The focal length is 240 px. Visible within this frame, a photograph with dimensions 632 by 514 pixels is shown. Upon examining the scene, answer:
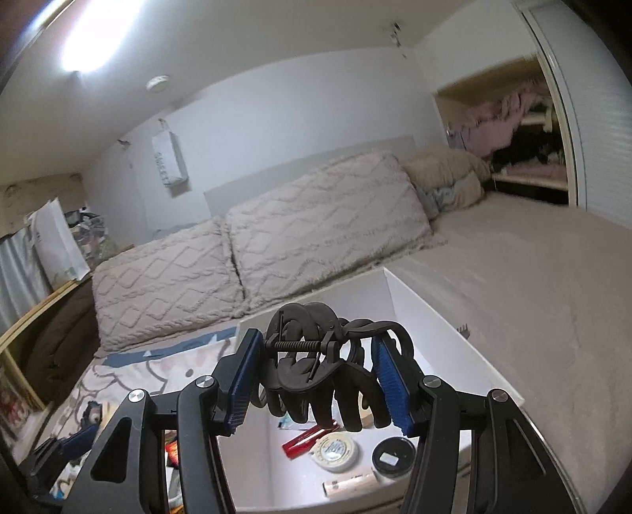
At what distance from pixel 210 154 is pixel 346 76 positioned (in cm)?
81.4

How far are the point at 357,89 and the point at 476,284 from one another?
3.716ft

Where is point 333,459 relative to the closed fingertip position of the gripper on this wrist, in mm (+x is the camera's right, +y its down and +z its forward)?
(16, 175, 88)

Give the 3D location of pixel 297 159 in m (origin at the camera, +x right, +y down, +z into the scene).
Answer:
(-0.101, -0.559, 1.111)

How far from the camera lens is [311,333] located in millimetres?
106

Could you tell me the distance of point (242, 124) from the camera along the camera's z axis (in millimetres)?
1006

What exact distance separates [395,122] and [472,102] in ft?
1.966

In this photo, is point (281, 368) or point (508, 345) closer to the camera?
point (281, 368)

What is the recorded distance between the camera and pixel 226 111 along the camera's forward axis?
965mm

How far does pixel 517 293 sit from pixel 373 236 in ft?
1.487

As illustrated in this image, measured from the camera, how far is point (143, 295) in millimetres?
684

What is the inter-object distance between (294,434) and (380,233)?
23.94 inches

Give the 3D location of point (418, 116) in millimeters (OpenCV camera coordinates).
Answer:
(562, -875, 1080)

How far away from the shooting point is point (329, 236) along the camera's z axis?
73.7cm

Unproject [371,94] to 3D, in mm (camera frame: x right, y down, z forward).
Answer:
(280, -943, 1019)

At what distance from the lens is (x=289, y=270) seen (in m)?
0.725

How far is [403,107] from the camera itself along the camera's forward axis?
3.473ft

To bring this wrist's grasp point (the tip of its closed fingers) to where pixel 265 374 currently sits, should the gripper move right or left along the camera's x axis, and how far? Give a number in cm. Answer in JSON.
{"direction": "left", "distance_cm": 2.4}

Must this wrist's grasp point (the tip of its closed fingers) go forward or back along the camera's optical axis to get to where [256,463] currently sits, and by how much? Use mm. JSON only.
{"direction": "forward", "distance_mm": 83}

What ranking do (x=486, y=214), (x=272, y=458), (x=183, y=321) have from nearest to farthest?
(x=272, y=458) < (x=183, y=321) < (x=486, y=214)

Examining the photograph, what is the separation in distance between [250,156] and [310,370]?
120.1cm

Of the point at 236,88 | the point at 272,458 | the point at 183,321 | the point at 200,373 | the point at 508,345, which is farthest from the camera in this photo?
the point at 236,88

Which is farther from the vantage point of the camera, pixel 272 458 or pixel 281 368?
pixel 272 458

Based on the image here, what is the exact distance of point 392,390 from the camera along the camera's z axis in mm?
80

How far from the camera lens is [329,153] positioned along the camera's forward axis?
1.121 m

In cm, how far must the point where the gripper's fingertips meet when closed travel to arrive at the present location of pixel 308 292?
58.8

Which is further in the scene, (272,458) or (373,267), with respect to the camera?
(373,267)
